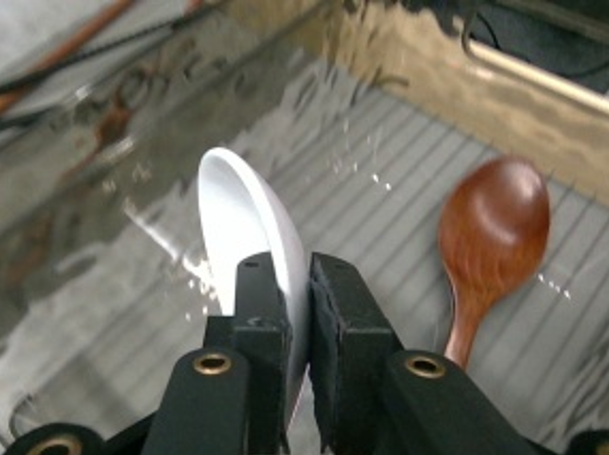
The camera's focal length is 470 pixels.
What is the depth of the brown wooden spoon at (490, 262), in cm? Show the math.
Real size ≈ 3.6 cm
Endpoints: (443, 262), (541, 262)
Size in the image = 541 - 443 = 98 px
Depth = focal length · real size / size in the image = 470 · 3.6 / 98 = 17.3 cm
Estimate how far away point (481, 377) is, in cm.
17.4
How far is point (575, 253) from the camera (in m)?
0.198
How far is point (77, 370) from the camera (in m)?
0.185
